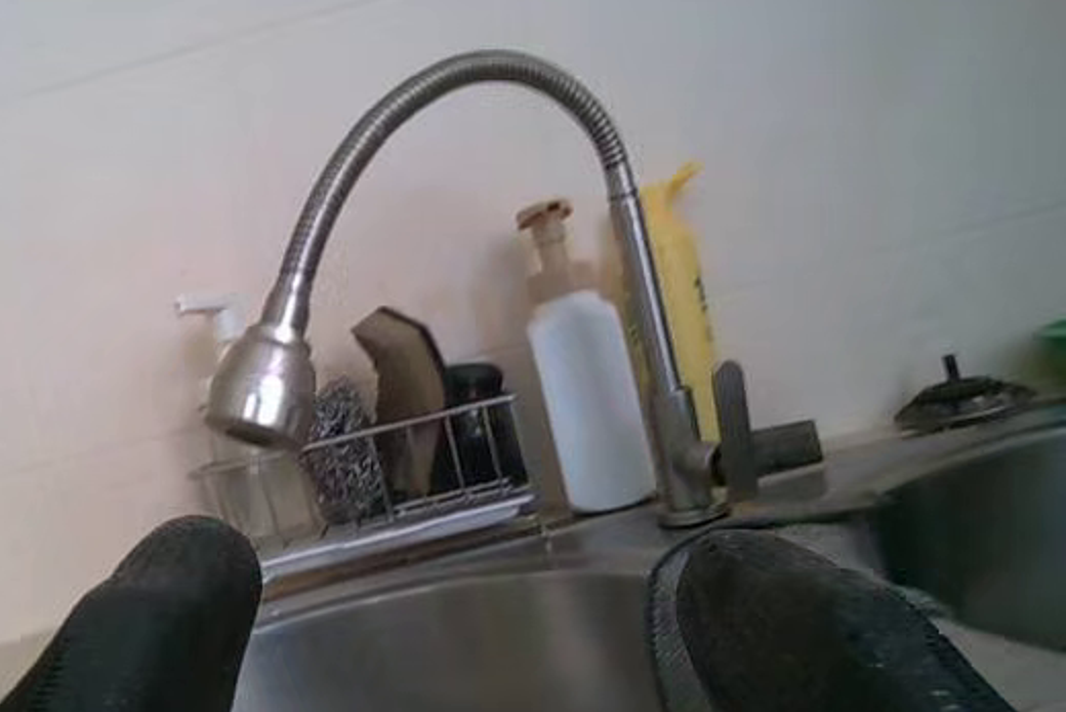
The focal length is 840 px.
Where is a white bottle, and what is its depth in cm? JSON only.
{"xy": [575, 331], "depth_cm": 49.9}
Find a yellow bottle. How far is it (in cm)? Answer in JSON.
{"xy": [671, 234], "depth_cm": 52.4}
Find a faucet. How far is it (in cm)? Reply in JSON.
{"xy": [261, 392], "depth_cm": 30.4}
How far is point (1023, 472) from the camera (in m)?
0.438
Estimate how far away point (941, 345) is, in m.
0.551
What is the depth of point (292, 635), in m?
0.454
